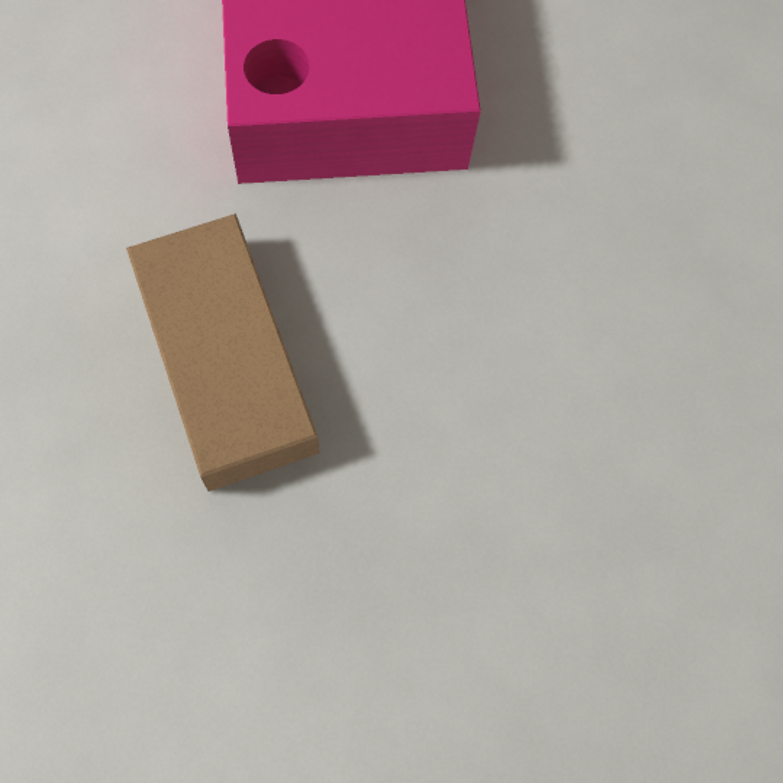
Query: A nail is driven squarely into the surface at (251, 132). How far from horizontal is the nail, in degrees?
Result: 1 deg
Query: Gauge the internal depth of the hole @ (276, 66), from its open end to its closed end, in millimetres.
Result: 17 millimetres
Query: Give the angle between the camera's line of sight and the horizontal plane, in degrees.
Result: 71 deg
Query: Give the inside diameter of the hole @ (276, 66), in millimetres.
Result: 19 millimetres
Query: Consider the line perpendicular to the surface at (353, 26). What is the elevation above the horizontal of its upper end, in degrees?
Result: 90 deg
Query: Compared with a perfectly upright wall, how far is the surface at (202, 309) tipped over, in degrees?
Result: 90 deg
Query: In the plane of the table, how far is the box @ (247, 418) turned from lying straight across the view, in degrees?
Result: 69 deg
